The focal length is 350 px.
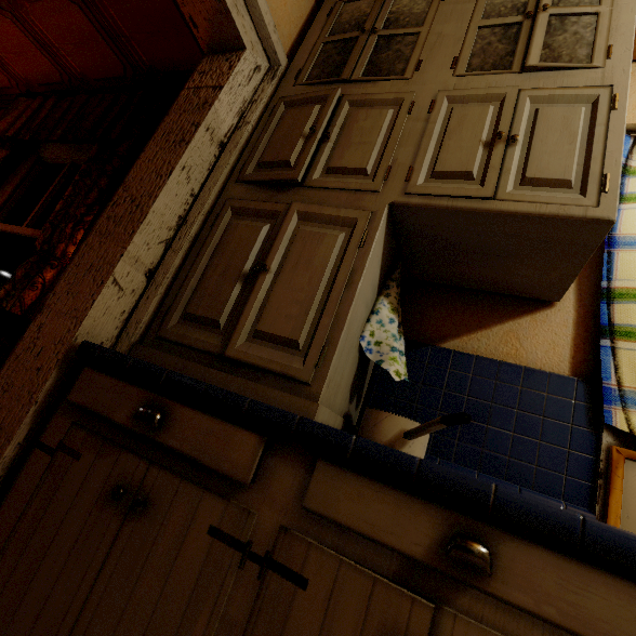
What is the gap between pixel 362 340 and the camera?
1.15 metres

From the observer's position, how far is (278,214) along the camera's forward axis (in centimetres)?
126

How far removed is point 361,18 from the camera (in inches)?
63.2

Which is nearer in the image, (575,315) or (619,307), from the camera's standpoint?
(619,307)

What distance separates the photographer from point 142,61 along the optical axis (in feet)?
8.97

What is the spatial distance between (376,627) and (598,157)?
127 cm

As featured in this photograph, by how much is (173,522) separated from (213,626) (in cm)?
21

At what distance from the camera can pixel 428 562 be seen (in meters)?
0.59

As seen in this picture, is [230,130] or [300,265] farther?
[230,130]

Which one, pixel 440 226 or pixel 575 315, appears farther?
pixel 575 315

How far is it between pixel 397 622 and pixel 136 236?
1.23 m

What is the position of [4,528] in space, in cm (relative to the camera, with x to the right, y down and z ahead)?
(-79, 53, 89)

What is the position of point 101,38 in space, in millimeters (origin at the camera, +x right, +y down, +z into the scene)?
(-1633, -2110, 2677)

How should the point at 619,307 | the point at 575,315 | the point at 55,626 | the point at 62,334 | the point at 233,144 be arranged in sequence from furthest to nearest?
1. the point at 233,144
2. the point at 575,315
3. the point at 619,307
4. the point at 62,334
5. the point at 55,626

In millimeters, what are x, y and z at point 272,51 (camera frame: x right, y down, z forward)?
(-202, -1184, 1554)

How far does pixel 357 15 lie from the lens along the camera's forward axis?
1.63 m

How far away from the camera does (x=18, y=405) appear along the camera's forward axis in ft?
3.33

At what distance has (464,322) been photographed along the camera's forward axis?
1402 millimetres

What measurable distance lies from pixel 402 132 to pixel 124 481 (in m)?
1.37

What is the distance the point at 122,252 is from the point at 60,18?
281 cm

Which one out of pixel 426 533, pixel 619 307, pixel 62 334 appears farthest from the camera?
pixel 619 307

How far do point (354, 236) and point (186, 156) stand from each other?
0.71 meters

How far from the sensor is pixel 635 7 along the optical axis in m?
1.16
